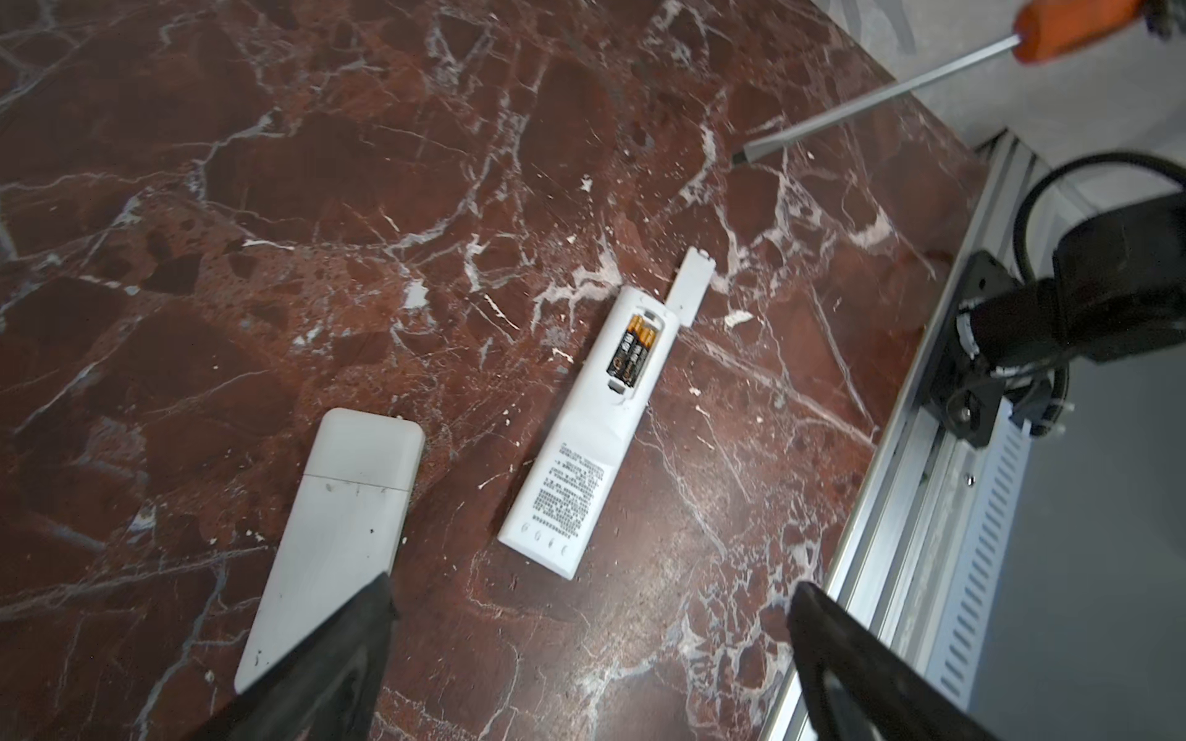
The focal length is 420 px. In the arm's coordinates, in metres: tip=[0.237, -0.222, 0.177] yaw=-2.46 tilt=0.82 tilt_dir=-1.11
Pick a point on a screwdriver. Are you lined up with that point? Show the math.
Screwdriver: pixel (1056, 26)
Going straight down, the gripper lands at: (522, 558)
Error right in the picture ≈ 0.149 m
Error up in the picture ≈ 0.163 m
Picture right, in the arm's axes = (cos(yaw), sin(yaw)) = (cos(-2.46), sin(-2.46)) = (-0.777, -0.630)
Picture up, in the arm's axes = (-sin(yaw), cos(yaw)) = (0.630, -0.777)
Move = error right · picture right + error up · picture up = 0.149 · (-0.777, -0.630) + 0.163 · (0.630, -0.777) = (-0.013, -0.221) m
Goal = tip + move = (0.237, -0.222) + (-0.013, -0.221) = (0.224, -0.443) m
Length of the move = √((-0.013)² + (-0.221)²) = 0.221 m
Lined up (within 0.02 m)? 0.221 ≥ 0.02, so no
